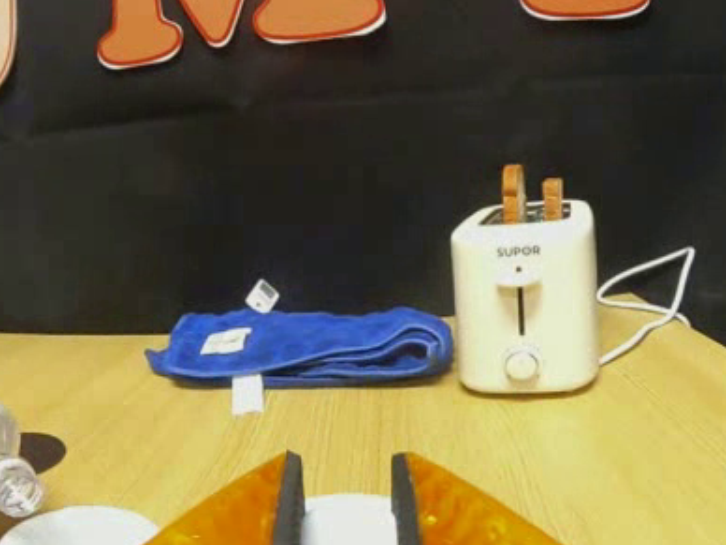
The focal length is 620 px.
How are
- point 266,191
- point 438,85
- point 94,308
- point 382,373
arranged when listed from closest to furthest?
point 382,373
point 438,85
point 266,191
point 94,308

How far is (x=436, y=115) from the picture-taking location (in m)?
0.622

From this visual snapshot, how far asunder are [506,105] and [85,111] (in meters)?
0.510

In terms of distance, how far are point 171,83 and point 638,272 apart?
60.5 cm

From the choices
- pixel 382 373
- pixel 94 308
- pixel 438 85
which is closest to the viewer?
pixel 382 373

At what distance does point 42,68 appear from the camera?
0.658 metres

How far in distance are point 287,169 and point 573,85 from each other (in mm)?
337

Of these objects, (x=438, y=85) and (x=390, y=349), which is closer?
(x=390, y=349)

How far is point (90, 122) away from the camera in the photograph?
2.206ft

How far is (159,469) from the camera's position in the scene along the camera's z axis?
40.0 centimetres

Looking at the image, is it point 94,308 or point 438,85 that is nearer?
point 438,85

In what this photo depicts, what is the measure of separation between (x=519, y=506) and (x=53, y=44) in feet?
2.504

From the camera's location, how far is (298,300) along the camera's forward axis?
72.1cm

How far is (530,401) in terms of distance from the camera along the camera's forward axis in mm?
460

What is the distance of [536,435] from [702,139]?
0.416 metres

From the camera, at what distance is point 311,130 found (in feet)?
2.129

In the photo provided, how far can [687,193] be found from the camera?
0.595 metres

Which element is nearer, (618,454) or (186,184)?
(618,454)

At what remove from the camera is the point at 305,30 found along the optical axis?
611 mm

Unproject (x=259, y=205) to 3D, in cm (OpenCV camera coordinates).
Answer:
(-12.1, -8.8, 68.7)

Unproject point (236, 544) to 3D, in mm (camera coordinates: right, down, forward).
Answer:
(-25, 65, 112)

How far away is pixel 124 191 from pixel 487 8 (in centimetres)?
49.7

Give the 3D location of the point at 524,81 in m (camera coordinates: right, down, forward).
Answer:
(0.176, -0.226, 0.592)
